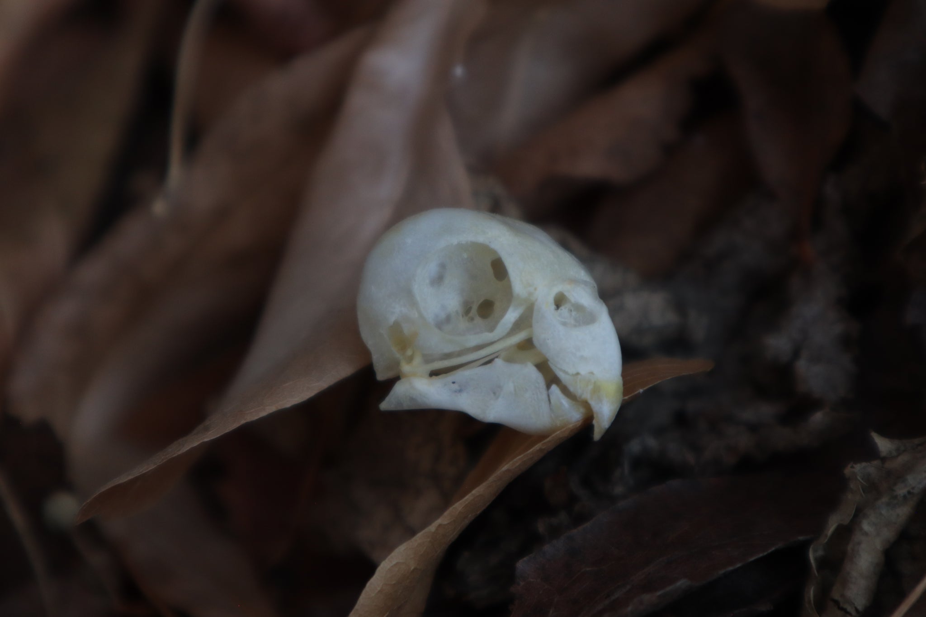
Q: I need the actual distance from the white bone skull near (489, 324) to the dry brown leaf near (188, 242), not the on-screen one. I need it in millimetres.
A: 60mm.
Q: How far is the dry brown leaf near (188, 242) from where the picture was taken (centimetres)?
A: 14.2cm.
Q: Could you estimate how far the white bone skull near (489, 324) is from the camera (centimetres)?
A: 10.2cm.
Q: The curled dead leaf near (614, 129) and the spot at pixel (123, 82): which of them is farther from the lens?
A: The spot at pixel (123, 82).
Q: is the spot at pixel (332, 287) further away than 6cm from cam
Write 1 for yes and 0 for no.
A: 1
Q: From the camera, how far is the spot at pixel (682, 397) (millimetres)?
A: 120mm.
